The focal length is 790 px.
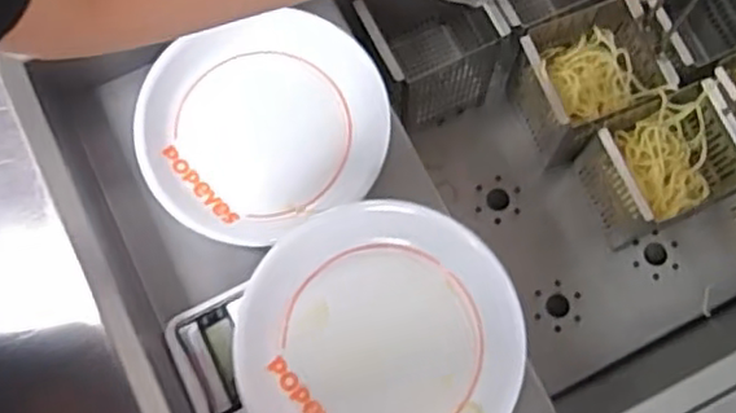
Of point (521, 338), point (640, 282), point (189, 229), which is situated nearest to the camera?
point (521, 338)

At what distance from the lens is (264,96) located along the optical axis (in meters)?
0.575

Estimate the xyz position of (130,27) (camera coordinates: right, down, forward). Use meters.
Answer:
(-0.102, -0.077, 0.342)

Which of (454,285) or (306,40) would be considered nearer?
(454,285)

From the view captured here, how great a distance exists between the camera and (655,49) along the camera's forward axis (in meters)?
0.623

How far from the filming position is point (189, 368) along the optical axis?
52.8cm

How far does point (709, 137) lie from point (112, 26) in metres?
0.485

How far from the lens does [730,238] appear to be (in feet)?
2.323

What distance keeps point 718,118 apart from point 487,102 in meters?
0.212

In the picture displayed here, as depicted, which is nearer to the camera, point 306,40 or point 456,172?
point 306,40

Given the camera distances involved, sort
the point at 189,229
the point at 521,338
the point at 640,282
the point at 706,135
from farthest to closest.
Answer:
the point at 640,282
the point at 706,135
the point at 189,229
the point at 521,338

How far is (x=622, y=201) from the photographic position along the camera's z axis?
642 mm

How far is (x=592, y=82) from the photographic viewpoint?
663 mm

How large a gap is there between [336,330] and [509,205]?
271 millimetres

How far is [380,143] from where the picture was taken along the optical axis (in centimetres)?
56.2

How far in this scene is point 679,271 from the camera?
2.313 feet

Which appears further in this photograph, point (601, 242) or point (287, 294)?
point (601, 242)

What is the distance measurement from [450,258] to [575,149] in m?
0.266

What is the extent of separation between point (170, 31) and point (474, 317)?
0.262 meters

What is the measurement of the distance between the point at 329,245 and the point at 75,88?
9.26 inches

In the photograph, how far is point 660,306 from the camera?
69.8cm

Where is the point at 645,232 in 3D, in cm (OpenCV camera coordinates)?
(25.2, 2.4, 70.9)

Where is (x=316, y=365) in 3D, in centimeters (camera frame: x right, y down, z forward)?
(-3.3, 10.3, 51.3)
